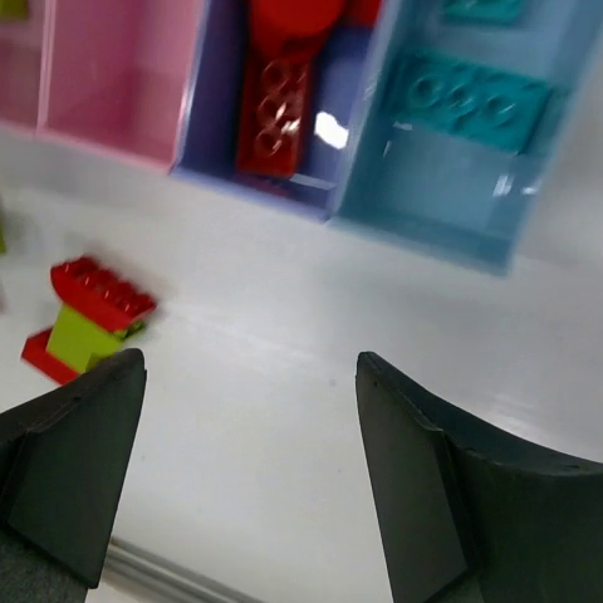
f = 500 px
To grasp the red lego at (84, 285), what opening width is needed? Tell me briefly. Approximately 3.6 cm.
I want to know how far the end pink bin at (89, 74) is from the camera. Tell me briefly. Depth: 25.5 cm.
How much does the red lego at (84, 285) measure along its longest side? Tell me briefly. My estimate is 6.4 cm.
